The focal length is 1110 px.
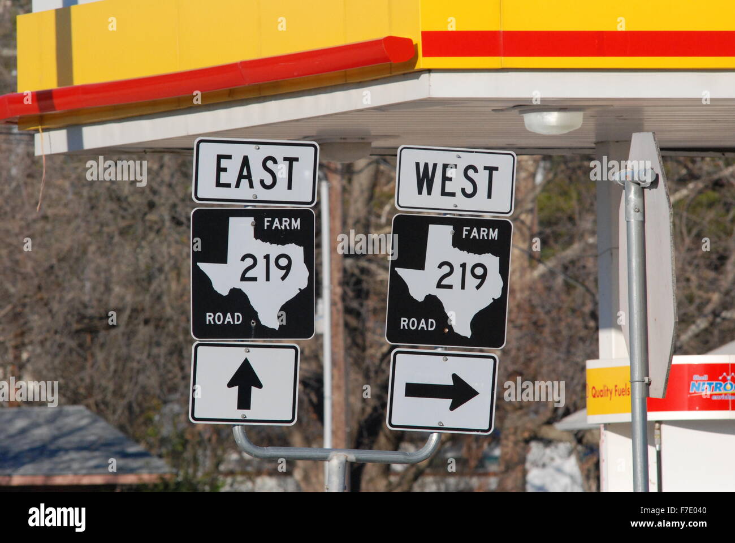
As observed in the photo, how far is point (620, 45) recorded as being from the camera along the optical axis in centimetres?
734

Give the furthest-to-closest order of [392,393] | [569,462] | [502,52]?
[569,462] > [502,52] > [392,393]

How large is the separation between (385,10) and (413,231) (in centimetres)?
378

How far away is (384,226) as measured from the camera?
894 inches

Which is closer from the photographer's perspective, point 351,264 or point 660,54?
point 660,54

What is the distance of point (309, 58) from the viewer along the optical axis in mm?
7801

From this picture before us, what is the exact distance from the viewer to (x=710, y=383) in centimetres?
901

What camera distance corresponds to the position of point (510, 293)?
2161 centimetres

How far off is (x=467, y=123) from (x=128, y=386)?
13.7m

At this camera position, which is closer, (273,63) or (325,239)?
(273,63)

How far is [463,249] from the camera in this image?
4.20m

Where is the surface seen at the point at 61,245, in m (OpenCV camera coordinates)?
(-5.67, -0.48, 20.53)

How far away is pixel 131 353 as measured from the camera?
20.6 m

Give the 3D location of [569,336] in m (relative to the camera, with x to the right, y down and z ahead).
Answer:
(3.87, 1.25, 21.27)

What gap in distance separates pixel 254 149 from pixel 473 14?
3.56 m

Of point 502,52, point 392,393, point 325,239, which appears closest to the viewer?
point 392,393

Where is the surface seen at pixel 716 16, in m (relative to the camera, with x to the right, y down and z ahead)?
(2.33, -1.70, 7.38)

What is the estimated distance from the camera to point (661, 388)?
4.07m

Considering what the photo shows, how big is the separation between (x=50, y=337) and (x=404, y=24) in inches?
569

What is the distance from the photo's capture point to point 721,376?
354 inches

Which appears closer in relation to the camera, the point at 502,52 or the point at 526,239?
the point at 502,52

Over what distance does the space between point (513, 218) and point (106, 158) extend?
8.13 m

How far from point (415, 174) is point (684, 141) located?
5.90 meters
